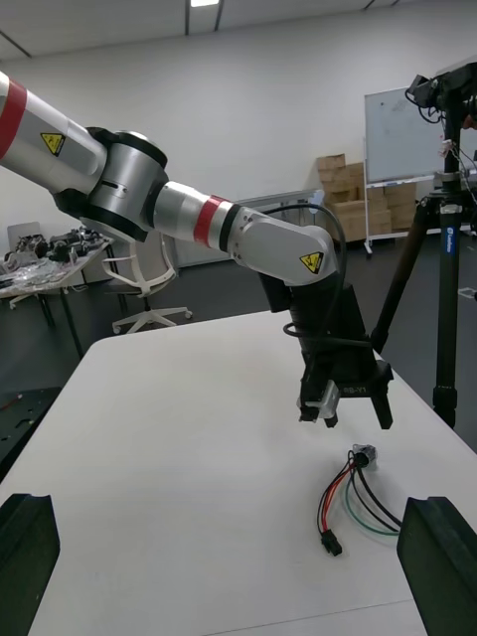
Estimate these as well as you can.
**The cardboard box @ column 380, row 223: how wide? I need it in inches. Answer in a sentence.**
The cardboard box @ column 380, row 223 measures 9.7 inches across.

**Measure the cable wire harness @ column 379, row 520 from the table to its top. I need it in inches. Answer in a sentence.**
The cable wire harness @ column 379, row 520 rises 0.8 inches from the table.

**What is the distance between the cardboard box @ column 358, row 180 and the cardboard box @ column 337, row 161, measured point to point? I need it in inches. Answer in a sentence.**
Taking depth into account, the cardboard box @ column 358, row 180 and the cardboard box @ column 337, row 161 are 13.1 inches apart.

